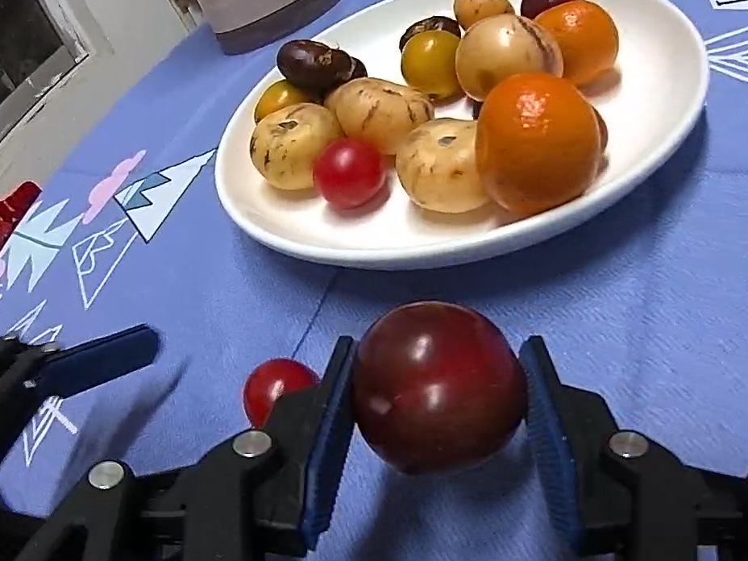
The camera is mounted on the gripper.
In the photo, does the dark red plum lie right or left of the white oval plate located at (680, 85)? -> Left
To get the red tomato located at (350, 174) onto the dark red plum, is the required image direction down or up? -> Down
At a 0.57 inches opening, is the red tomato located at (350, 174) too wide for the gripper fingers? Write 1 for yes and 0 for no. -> 1
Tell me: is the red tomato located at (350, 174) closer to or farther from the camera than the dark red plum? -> Farther
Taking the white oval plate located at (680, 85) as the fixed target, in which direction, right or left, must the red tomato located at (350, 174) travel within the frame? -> Right
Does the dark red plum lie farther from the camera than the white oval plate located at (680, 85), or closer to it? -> Closer
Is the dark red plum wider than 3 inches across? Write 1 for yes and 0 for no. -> 0
